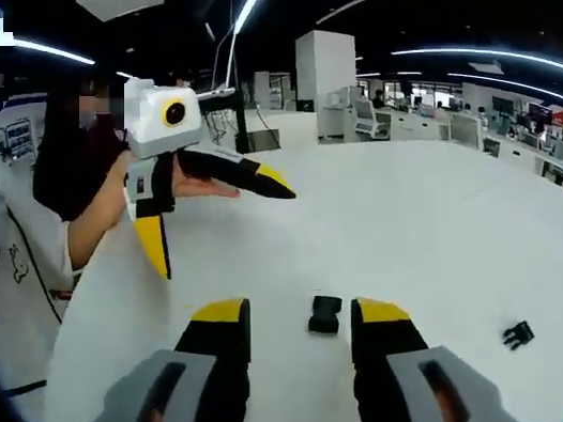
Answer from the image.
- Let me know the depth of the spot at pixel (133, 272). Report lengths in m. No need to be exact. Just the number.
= 0.19
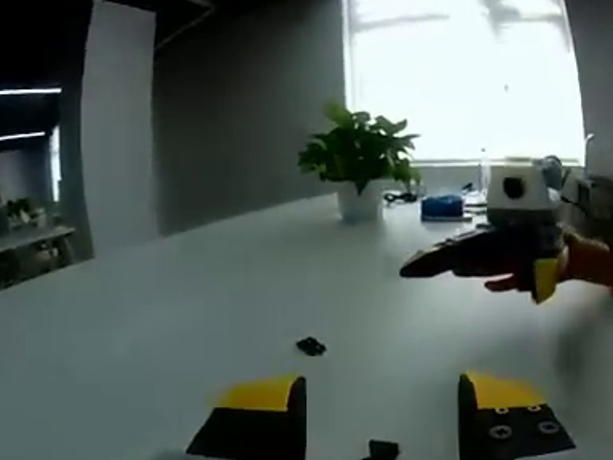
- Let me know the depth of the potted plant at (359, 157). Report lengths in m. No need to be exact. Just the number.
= 0.96
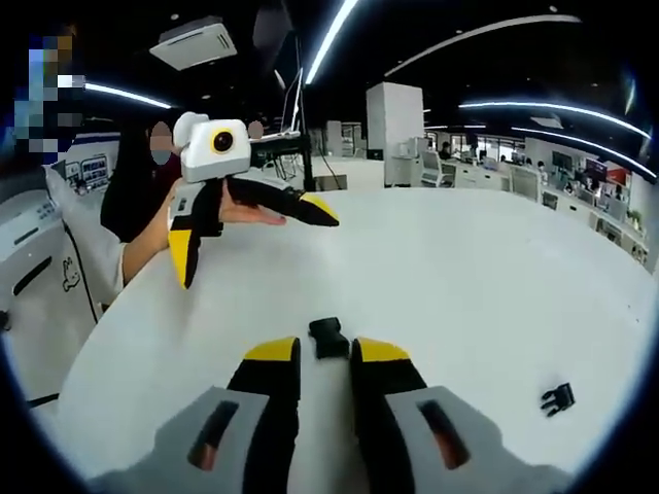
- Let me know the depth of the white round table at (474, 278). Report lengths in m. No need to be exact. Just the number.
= 0.18
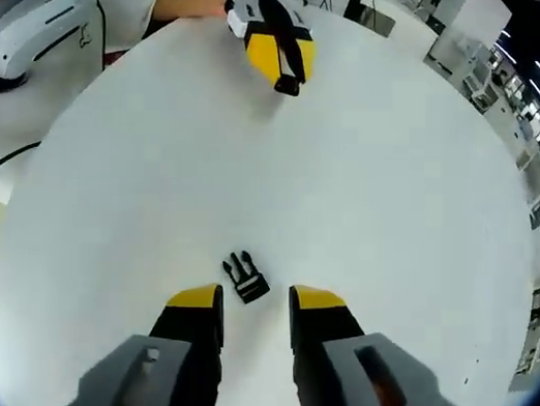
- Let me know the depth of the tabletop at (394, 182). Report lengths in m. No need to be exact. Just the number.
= 0.20
